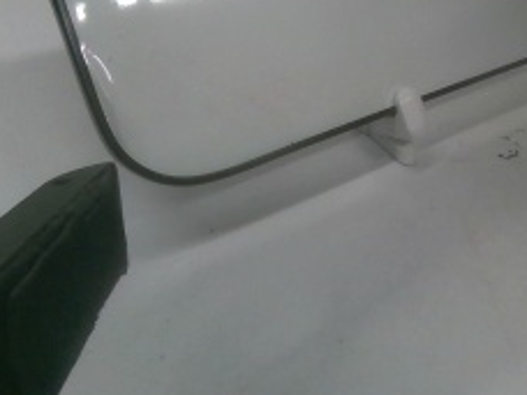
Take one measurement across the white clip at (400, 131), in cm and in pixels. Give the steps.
True size ≈ 2.8 cm
Endpoints: (386, 150), (423, 104)
Size in the image = √((423 − 386)² + (150 − 104)²) = 59 px
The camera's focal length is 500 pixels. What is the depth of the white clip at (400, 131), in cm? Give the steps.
Depth = focal length × true size ÷ size in the image = 500 × 2.8 ÷ 59 = 23.7 cm
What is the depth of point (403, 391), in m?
0.159
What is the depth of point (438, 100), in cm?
27.4
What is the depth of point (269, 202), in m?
0.213
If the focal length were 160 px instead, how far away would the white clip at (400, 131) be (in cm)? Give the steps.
Depth = focal length × true size ÷ size in the image = 160 × 2.8 ÷ 59 = 7.6 cm
